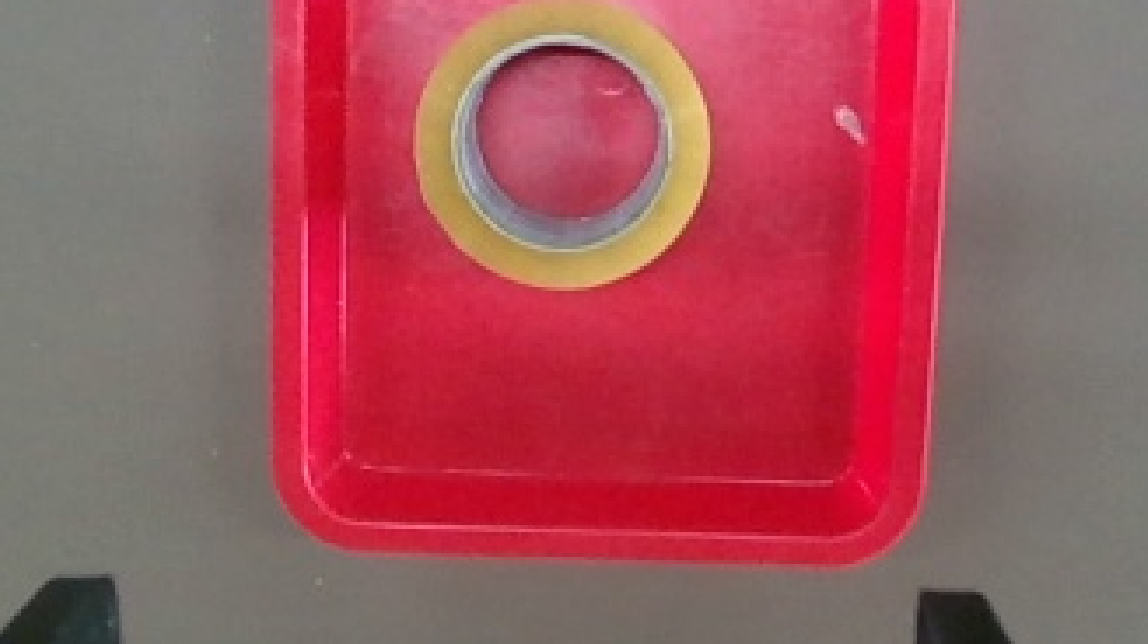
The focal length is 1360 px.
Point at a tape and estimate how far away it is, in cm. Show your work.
Pixel: (565, 264)
Edges: (418, 143), (708, 143)
Apparent size = 708 − 418 = 290 px
Actual size ≈ 11.0 cm
Distance from the camera = focal length × actual size / apparent size = 1360 × 11.0 / 290 = 51.6 cm
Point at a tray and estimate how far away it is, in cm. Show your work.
Pixel: (785, 337)
Edges: (273, 132), (945, 149)
Apparent size = √((945 − 273)² + (149 − 132)²) = 672 px
Actual size ≈ 26.5 cm
Distance from the camera = focal length × actual size / apparent size = 1360 × 26.5 / 672 = 53.6 cm
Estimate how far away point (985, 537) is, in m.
0.583
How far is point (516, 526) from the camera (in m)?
0.556
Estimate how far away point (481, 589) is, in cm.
58.8
